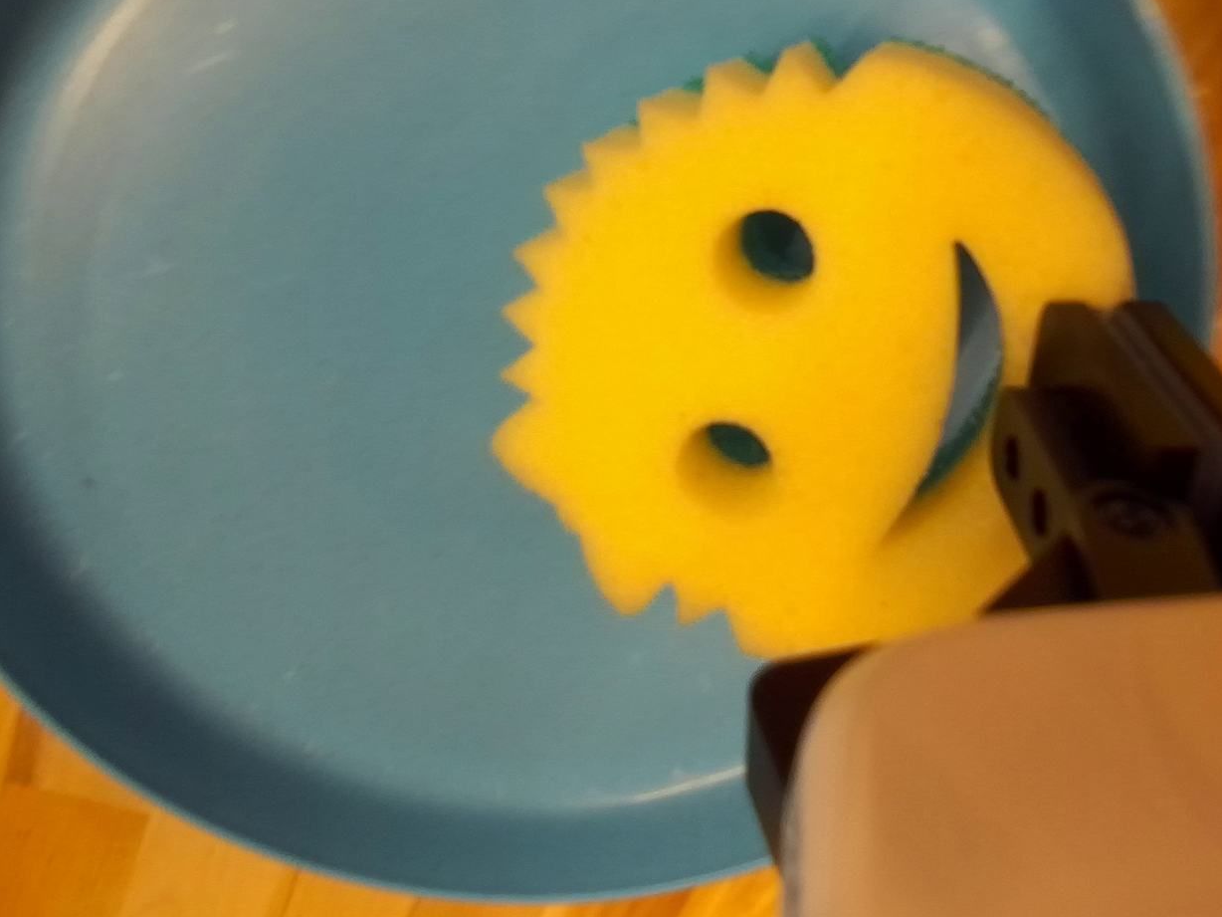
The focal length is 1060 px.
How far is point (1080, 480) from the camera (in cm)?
12.2
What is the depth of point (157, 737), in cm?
23.6
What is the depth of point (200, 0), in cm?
18.2
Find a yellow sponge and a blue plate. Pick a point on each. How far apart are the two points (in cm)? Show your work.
Yellow sponge: pixel (732, 372), depth ≈ 16.6 cm
Blue plate: pixel (242, 81), depth ≈ 18.9 cm
Gap in the image plane ≈ 10.1 cm
Depth gap = 18.9 - 16.6 = 2.3 cm
Distance = √(gap in the image plane² + depth gap²) = √(10.1² + 2.3²) = 10.4 cm
